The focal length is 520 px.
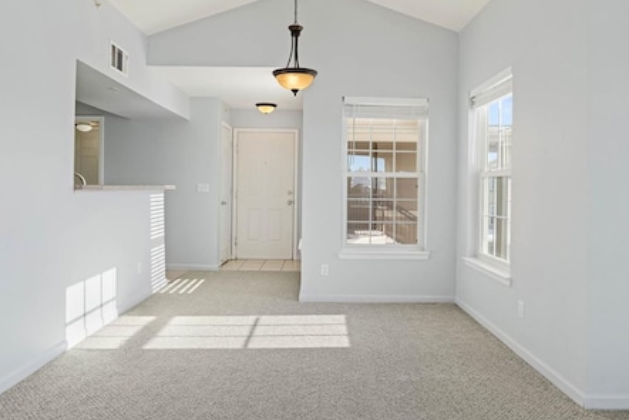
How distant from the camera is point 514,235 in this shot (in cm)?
370

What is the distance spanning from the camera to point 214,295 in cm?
545

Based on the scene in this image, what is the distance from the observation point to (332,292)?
5.21m

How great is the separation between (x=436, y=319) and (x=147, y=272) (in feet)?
9.38

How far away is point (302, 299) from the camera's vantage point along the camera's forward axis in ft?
17.0

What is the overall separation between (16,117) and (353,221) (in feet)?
10.6

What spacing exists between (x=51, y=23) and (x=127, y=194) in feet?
5.86

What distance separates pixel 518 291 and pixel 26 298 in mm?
3161

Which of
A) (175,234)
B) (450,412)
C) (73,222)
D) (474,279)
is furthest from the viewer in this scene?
(175,234)

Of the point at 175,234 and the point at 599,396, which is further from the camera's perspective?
the point at 175,234

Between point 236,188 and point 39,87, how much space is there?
4.92 meters

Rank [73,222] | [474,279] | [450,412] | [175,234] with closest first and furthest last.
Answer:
[450,412] → [73,222] → [474,279] → [175,234]

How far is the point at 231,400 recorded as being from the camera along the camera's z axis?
2.83 meters

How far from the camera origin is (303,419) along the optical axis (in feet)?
8.59

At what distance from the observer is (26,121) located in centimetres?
304

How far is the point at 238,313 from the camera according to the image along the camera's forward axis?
4.70 metres

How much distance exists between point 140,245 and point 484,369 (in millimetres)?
3316

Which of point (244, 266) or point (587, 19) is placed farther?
point (244, 266)

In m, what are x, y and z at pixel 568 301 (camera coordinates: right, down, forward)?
(1.42, 0.51, 2.96)

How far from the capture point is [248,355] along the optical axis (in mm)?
3594

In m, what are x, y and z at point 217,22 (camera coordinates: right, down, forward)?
(-0.93, -1.79, 4.92)

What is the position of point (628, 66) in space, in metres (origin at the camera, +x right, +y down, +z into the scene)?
(1.64, -0.75, 2.71)

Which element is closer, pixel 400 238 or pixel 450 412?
pixel 450 412
